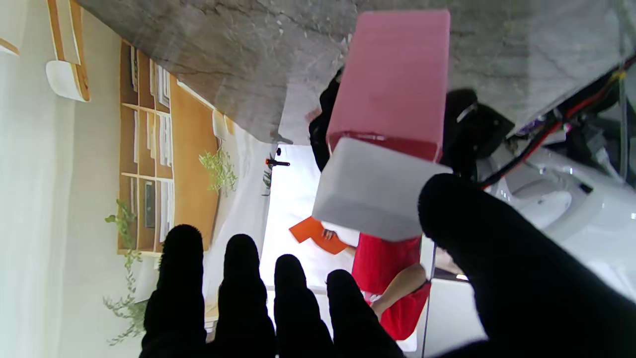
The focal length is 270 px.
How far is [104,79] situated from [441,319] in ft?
13.625

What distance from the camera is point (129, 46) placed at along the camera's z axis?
0.446 meters

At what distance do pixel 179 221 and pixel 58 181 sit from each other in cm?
20.6

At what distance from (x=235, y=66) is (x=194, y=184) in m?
0.246

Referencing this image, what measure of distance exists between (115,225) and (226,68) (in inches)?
12.26

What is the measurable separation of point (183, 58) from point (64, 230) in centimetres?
32.3

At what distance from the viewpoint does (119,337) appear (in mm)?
370

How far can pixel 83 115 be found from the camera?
1.155 feet

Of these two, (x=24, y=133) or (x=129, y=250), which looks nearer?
(x=24, y=133)

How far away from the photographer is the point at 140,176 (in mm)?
424

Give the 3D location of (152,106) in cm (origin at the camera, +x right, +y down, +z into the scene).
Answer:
(-27.8, -13.0, 47.3)

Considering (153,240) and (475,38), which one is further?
(153,240)

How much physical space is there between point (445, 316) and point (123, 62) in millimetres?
4156

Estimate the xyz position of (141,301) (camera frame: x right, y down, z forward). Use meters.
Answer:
(-0.256, 0.180, 0.405)

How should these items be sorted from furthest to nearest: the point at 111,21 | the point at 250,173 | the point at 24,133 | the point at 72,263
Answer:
1. the point at 250,173
2. the point at 111,21
3. the point at 72,263
4. the point at 24,133

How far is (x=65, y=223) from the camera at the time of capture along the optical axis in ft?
1.022

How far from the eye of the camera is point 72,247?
1.033 ft

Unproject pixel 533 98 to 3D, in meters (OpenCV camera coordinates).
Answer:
(0.365, -0.136, 0.441)

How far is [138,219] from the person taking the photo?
1.339 feet

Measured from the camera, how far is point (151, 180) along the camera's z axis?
17.53 inches

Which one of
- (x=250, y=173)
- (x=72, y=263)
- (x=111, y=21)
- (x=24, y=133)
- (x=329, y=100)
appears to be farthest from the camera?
(x=250, y=173)

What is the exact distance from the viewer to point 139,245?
1.326ft

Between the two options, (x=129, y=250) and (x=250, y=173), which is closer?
(x=129, y=250)
